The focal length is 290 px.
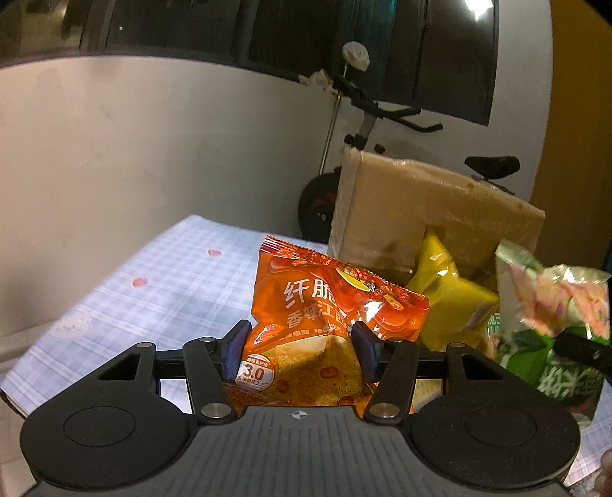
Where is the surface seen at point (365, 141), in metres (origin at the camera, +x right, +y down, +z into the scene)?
(0.285, -0.519, 1.198)

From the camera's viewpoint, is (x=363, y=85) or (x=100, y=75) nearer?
(x=100, y=75)

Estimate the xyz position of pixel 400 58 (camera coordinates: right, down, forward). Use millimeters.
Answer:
(581, -1178, 1319)

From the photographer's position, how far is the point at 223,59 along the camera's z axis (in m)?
1.034

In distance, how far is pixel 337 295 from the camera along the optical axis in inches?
5.72

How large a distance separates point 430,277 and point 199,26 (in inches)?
52.83

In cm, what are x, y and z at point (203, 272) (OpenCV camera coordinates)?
(-17.2, 2.8, 47.8)

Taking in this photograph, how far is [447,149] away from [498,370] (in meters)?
1.382

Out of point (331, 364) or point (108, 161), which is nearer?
point (331, 364)

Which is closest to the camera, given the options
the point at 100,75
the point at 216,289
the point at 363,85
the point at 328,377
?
the point at 328,377

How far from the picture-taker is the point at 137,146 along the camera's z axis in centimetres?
85.3

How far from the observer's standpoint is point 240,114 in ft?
3.664

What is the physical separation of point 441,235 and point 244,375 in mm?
241

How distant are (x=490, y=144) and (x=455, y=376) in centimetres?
136.4

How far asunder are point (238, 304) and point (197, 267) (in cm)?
13.0

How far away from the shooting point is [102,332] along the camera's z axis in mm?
299

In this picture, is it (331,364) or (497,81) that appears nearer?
(331,364)

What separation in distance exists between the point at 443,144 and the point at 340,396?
1.384 meters

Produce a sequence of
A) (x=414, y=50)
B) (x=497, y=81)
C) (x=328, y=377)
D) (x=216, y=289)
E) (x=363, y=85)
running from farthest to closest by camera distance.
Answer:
(x=363, y=85), (x=414, y=50), (x=497, y=81), (x=216, y=289), (x=328, y=377)

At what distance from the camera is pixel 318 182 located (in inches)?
55.11

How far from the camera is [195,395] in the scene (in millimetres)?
64

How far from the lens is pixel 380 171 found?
0.835ft

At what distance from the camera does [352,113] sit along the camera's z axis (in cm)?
148.7
